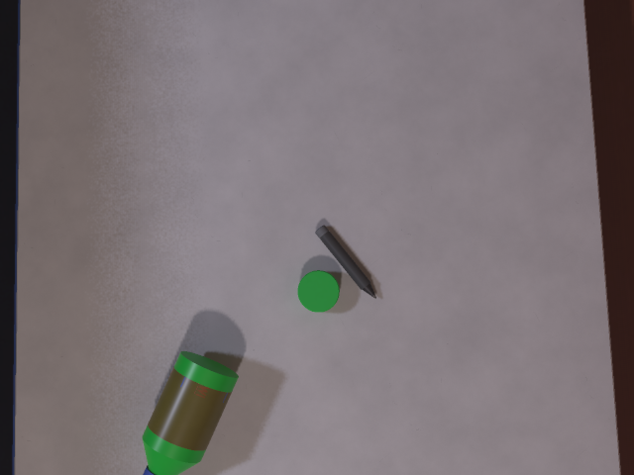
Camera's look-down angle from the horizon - 84°
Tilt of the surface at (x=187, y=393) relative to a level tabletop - 7°
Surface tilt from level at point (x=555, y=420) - 0°
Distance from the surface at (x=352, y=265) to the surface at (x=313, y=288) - 1.8 in
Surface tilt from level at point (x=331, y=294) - 0°
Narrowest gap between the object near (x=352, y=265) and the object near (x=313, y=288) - 0.5 in
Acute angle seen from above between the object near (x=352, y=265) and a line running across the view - 51°
